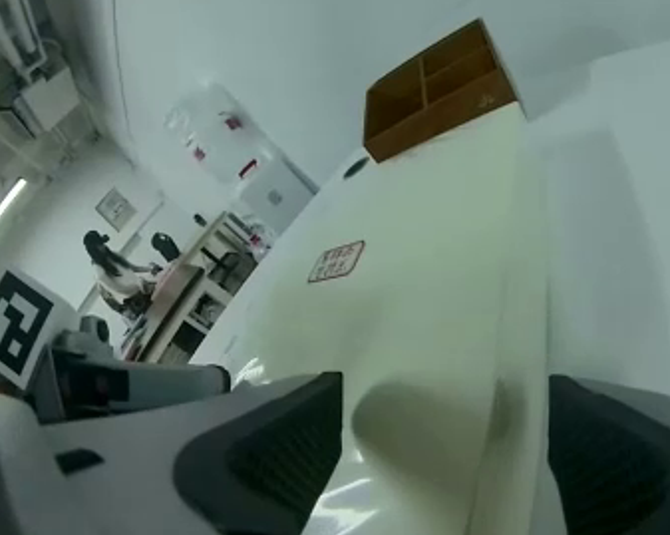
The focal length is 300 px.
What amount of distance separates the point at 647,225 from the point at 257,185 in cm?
144.4

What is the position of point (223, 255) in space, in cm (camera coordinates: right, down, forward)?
(-187.4, -17.5, 524.2)

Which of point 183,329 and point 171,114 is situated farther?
point 183,329

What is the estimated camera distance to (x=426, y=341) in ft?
0.357

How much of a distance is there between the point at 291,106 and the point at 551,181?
1.103 metres

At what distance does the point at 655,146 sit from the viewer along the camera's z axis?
12.7 centimetres

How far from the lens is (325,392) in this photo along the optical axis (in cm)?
9.4

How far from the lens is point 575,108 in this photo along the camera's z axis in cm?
21.9

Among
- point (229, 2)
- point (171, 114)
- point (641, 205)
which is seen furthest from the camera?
point (171, 114)

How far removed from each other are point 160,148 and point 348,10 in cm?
286.3

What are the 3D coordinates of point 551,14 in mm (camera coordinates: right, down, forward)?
(364, -468, 336)

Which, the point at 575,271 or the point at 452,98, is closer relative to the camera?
the point at 575,271

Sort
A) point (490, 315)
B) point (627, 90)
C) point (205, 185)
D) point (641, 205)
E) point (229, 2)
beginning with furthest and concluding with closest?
point (205, 185) → point (229, 2) → point (627, 90) → point (641, 205) → point (490, 315)

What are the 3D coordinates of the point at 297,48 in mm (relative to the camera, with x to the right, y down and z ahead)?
(-157, -662, 822)

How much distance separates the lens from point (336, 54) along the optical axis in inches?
29.64

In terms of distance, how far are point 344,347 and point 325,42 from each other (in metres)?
0.902

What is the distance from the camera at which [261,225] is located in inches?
58.97

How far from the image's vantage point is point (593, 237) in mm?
140

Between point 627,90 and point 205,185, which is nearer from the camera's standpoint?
point 627,90

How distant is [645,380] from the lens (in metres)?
0.084

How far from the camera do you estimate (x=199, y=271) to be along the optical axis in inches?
51.82

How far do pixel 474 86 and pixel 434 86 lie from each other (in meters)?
0.071

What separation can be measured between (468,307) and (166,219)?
19.311 feet
